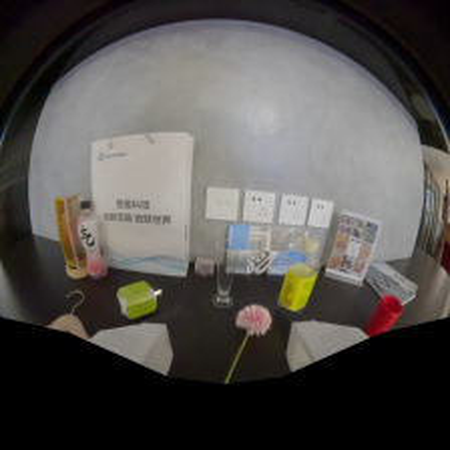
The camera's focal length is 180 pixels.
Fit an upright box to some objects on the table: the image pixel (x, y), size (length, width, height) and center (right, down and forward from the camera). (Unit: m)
1. green charger: [135, 300]; [0.088, 0.044, 0.056]; [-0.166, 0.154, 0.292] m
2. pink flower: [256, 320]; [0.060, 0.033, 0.050]; [0.050, 0.178, 0.281] m

